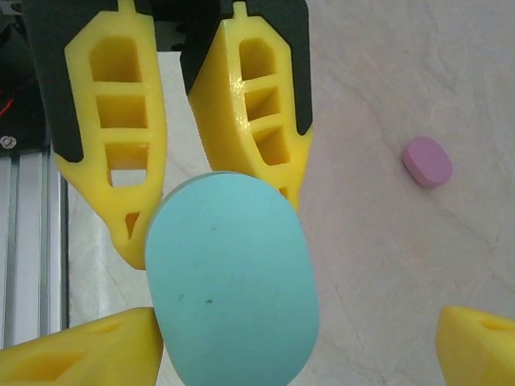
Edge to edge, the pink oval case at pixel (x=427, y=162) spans 46 millimeters.
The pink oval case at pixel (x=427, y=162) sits 413 millimeters from the camera.
